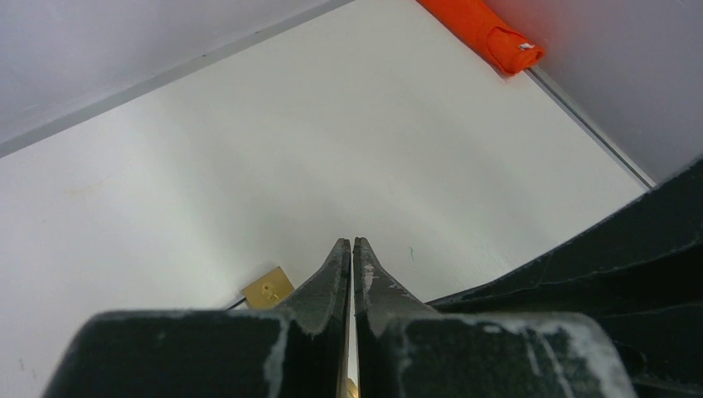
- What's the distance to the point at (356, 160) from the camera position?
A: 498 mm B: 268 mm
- A
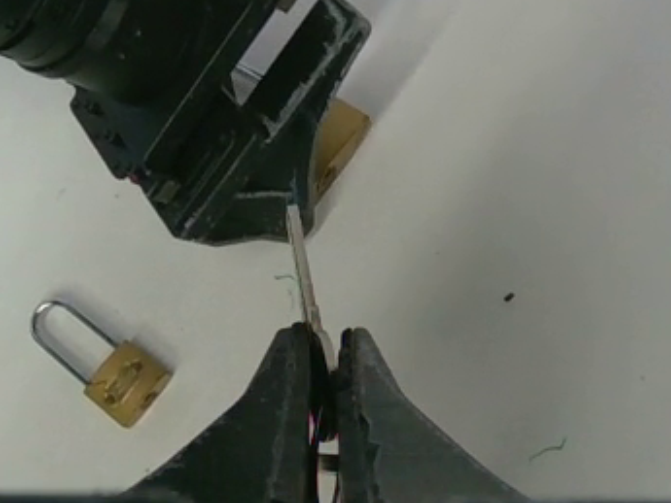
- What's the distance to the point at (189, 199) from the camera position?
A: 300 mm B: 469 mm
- A
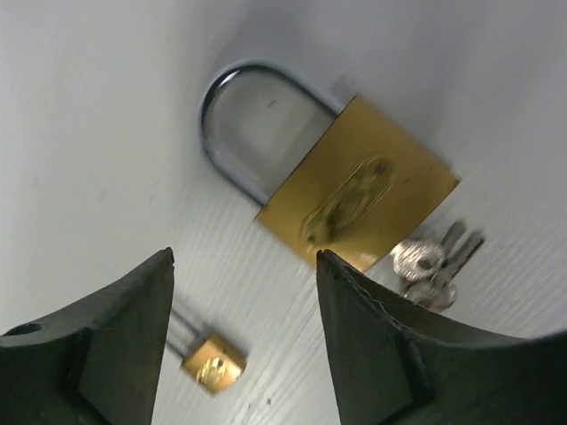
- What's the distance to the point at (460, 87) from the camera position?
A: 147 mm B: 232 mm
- A
